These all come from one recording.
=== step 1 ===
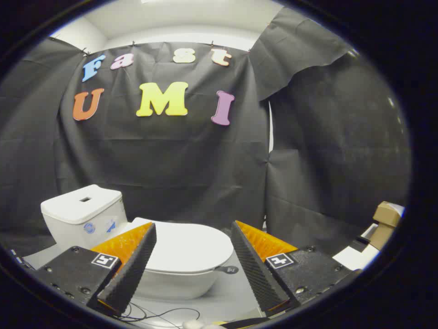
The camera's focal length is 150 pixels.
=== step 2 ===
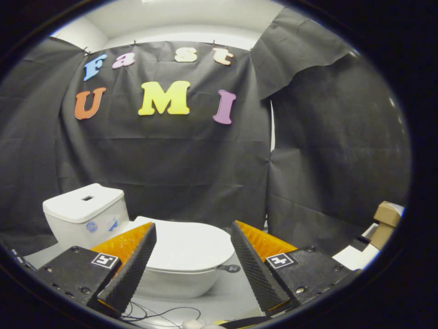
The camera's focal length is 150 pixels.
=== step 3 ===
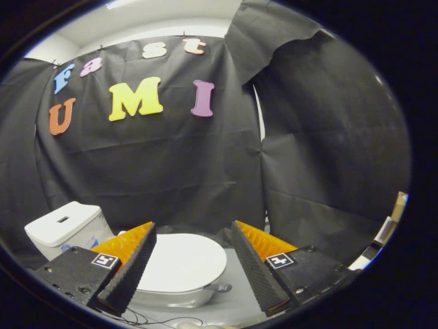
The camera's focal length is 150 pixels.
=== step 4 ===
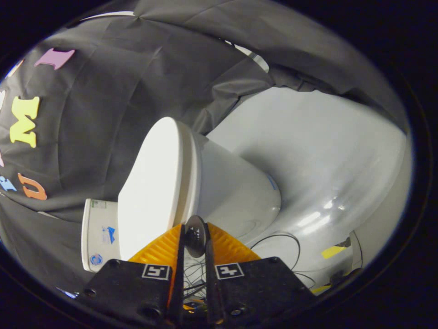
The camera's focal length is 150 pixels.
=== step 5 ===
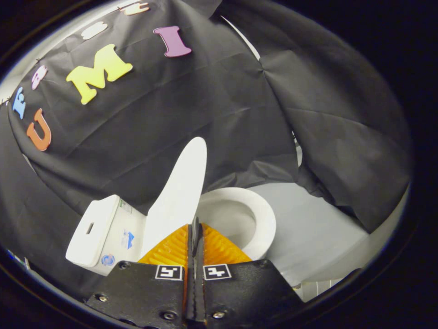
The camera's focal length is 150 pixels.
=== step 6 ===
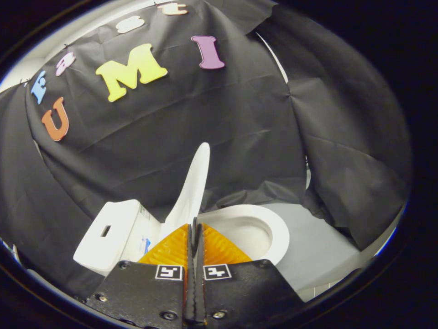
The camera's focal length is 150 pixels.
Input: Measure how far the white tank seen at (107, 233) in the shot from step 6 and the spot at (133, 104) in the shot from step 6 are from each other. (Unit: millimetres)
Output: 796
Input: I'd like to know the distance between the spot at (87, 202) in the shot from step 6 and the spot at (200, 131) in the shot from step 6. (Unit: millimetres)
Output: 1283
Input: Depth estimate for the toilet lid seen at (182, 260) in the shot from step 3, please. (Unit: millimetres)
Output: 386
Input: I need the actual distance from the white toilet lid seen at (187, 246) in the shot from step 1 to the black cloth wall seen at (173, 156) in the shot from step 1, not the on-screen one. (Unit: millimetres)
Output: 777
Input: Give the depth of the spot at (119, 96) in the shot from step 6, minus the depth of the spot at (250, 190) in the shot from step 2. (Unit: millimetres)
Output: -529
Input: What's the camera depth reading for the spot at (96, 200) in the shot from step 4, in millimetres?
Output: 448
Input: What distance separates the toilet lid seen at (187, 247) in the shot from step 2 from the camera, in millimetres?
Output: 464
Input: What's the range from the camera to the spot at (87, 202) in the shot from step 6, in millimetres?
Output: 914
